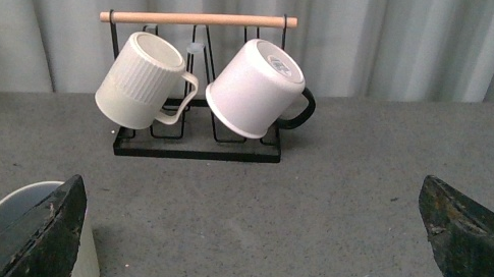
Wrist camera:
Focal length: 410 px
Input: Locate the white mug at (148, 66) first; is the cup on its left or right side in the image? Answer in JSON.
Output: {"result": "right"}
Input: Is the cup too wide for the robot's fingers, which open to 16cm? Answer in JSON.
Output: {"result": false}
